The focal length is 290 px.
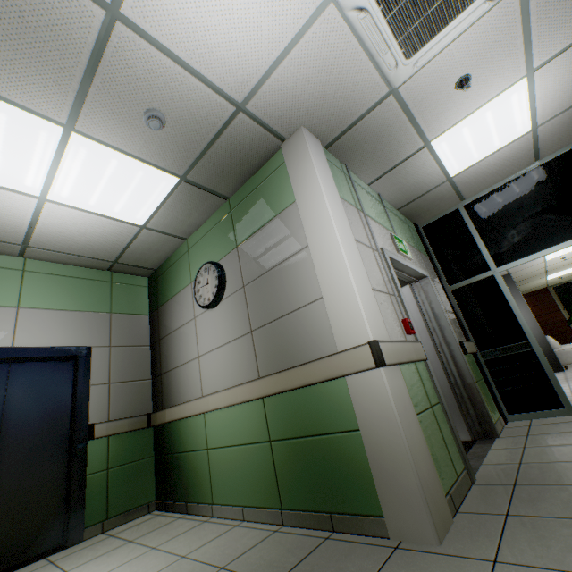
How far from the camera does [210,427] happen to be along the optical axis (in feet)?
10.2

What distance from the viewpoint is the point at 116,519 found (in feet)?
10.8

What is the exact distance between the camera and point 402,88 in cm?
264

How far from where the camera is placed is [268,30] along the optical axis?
2.02 m

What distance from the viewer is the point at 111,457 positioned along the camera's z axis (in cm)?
352

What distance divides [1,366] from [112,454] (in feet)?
5.28

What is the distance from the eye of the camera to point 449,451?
222 cm

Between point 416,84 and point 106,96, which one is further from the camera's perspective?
point 416,84

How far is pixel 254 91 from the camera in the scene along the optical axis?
7.86 feet

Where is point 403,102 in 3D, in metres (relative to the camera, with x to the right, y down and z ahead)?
(1.15, -1.79, 2.79)

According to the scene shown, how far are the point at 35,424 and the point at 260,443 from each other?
106 inches

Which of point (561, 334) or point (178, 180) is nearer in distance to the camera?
point (178, 180)

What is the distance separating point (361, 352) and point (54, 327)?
12.6 ft

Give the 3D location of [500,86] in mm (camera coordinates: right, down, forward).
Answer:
(2139, -1988, 2846)

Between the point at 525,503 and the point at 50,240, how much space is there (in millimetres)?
5094

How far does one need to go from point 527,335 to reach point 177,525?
16.0 feet

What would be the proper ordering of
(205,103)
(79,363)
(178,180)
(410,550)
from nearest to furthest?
(410,550)
(205,103)
(178,180)
(79,363)

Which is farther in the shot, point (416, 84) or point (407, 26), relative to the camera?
point (416, 84)

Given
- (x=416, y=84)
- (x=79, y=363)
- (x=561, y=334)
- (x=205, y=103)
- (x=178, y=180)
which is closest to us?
(x=205, y=103)

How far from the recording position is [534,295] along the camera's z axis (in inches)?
549

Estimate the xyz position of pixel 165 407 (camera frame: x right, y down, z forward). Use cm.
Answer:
(-161, 162, 383)

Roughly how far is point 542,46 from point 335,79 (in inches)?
75.4

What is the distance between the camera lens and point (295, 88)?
2.43 m
